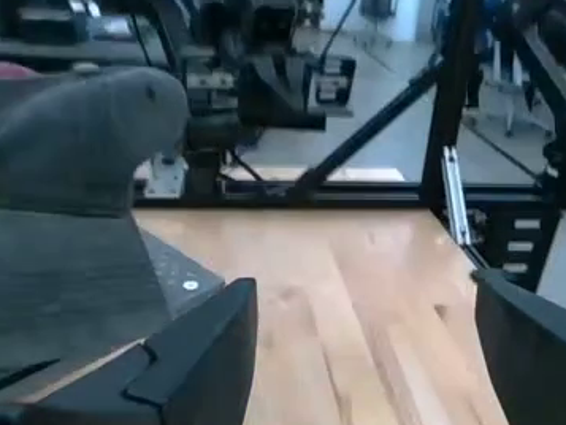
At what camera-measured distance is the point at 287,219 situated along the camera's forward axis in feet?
2.544

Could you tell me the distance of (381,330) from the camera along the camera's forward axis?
1.788 feet

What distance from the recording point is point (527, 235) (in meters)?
0.876

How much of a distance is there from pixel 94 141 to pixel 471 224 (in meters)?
0.723

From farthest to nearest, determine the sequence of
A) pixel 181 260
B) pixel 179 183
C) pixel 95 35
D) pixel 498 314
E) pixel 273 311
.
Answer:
pixel 95 35, pixel 179 183, pixel 273 311, pixel 181 260, pixel 498 314

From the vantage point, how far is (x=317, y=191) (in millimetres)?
833

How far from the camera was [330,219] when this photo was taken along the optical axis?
783mm

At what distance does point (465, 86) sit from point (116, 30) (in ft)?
2.935

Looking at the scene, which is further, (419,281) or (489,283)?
(419,281)

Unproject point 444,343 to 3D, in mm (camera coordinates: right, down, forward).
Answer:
(170, 137, 529)

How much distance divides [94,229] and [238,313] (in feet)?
0.660

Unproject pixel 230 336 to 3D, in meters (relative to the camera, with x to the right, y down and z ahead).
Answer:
(-0.008, 0.020, 0.084)

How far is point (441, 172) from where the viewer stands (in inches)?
31.56

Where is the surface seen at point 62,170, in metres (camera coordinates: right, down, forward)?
(-0.109, -0.021, 0.262)

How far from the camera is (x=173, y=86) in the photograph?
1.018 ft

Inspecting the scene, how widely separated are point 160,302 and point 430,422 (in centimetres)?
28.2

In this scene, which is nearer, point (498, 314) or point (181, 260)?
point (498, 314)

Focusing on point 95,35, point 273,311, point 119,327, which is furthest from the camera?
point 95,35

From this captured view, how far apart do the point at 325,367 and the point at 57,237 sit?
31.5 centimetres

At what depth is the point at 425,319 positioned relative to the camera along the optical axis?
22.25 inches

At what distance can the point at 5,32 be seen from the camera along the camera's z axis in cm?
108.8

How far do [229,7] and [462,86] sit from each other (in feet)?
1.207
